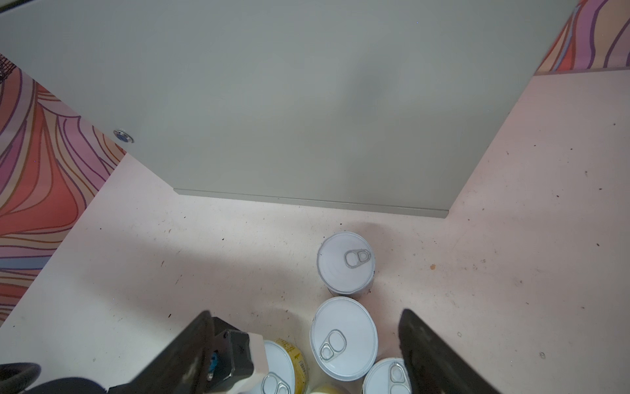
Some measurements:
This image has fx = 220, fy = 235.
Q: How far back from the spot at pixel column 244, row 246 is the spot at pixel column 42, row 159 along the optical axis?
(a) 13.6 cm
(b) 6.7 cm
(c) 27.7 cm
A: a
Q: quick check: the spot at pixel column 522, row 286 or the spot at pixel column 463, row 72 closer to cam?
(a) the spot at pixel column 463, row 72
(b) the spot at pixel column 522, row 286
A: a
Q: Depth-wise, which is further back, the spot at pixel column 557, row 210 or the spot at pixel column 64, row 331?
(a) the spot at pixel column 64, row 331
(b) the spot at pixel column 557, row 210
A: a
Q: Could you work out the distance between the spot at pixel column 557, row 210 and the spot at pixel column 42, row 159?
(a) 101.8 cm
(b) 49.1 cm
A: a
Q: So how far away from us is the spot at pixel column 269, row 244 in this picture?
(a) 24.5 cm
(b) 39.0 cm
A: b
